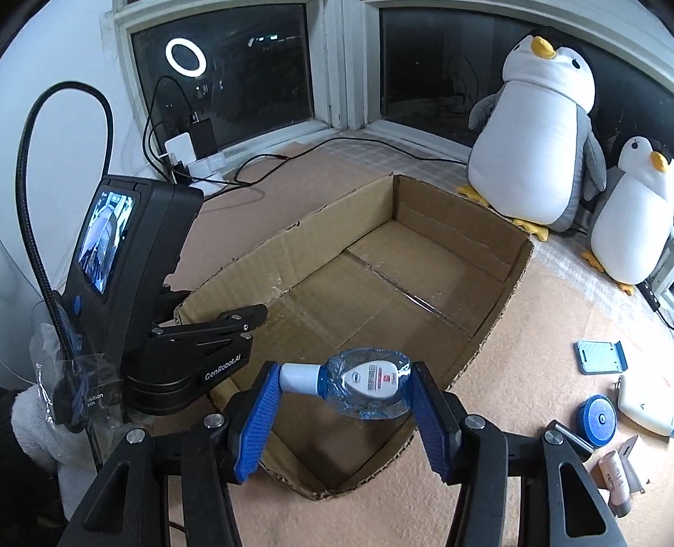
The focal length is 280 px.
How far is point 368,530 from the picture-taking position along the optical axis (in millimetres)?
118

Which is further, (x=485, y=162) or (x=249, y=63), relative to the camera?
(x=249, y=63)

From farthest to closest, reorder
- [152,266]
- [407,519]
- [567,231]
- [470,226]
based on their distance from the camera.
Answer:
[567,231], [470,226], [407,519], [152,266]

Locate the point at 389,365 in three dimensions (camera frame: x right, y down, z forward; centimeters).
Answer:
(2.1, 3.6, 10.5)

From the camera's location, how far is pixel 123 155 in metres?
0.31

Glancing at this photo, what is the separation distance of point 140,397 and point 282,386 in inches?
2.58

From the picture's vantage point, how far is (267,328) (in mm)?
228

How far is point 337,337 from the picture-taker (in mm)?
219

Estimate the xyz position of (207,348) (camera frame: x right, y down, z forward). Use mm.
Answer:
(-71, 40, 136)

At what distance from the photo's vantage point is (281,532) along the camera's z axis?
4.68 inches

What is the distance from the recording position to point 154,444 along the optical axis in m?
0.06

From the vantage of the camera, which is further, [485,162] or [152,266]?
[485,162]

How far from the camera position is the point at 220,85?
408mm

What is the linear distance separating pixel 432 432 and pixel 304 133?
61.9 centimetres

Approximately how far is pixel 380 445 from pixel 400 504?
1.79 inches

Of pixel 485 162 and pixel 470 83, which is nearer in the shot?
pixel 485 162

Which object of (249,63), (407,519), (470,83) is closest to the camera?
(407,519)

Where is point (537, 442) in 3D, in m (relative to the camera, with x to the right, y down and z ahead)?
(0.062, 0.051, 0.057)

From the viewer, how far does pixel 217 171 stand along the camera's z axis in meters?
0.43

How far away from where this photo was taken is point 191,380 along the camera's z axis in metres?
0.11

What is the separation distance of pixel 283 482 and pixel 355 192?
24.0cm

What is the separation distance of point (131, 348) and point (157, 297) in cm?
2.5

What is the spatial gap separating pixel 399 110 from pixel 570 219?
43.0 centimetres
